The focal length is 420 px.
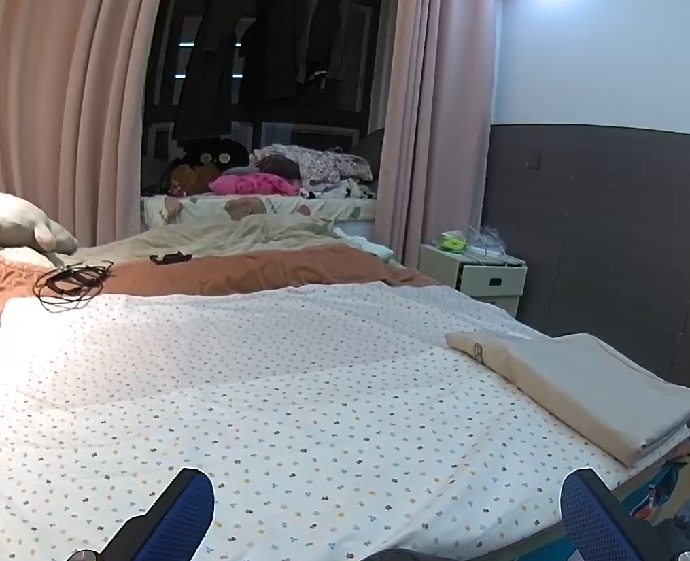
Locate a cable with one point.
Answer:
(69, 285)

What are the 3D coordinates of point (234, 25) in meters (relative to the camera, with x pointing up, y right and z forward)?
(1.399, -0.616, 1.902)

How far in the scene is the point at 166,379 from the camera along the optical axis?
2.117 feet

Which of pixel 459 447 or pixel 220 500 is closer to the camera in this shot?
pixel 220 500

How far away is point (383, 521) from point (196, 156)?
7.975ft

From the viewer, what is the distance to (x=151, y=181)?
2256mm

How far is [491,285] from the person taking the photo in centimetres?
190.6

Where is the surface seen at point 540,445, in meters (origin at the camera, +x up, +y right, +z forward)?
(-0.223, 0.272, 0.499)

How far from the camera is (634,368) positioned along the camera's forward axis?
2.260 feet

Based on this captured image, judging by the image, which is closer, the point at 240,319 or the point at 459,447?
the point at 459,447

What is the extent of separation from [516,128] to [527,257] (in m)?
0.734

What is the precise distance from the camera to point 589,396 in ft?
1.822

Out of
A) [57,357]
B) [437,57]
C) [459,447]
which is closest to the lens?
[459,447]

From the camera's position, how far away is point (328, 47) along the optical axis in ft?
7.010

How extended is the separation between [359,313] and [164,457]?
2.139ft

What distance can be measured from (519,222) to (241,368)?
6.008 ft

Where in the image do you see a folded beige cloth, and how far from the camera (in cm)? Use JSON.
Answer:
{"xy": [582, 391], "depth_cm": 56.8}

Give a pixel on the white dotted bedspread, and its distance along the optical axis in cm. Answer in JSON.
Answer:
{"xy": [245, 421], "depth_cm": 53.4}

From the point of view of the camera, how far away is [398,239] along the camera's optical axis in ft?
7.007

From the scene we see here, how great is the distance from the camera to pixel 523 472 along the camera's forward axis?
1.448 ft
